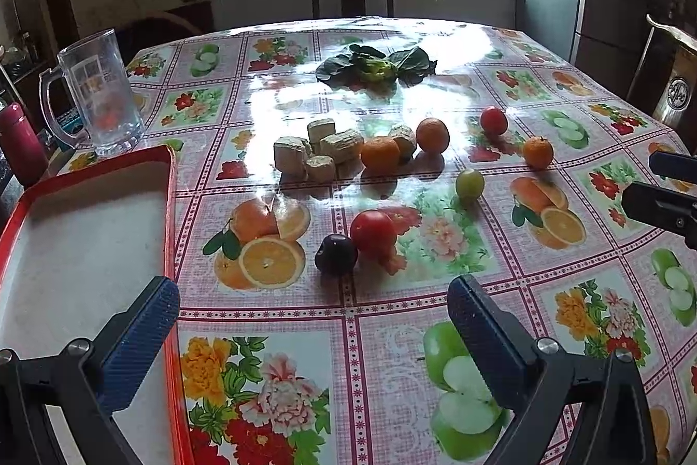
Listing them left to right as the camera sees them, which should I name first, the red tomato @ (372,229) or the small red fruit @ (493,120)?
The red tomato.

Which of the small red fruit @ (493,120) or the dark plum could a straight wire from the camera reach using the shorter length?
The dark plum.

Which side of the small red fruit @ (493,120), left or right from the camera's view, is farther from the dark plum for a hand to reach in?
Right.

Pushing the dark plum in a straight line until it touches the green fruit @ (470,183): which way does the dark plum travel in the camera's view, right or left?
Right.

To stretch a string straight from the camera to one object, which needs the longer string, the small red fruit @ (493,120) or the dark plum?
The small red fruit.

